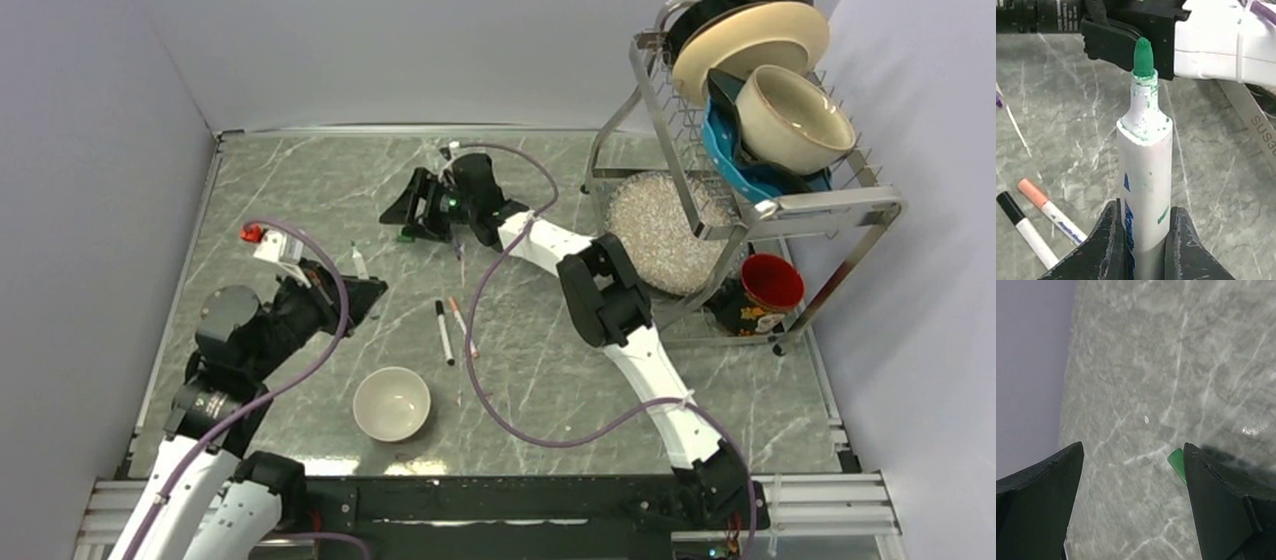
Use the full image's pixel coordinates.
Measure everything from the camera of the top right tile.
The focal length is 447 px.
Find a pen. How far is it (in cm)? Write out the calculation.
Pixel: (1145, 195)
Opposite edges: (1120, 202), (1170, 202)
Apparent span = 1170 - 1120 = 50 px
Physical span ~ 1.2 cm
Depth = focal length * physical span / apparent span = 447 * 1.2 / 50 = 10.7 cm
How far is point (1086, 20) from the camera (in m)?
0.348
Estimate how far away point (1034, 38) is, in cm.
50.5
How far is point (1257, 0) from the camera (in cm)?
33.4
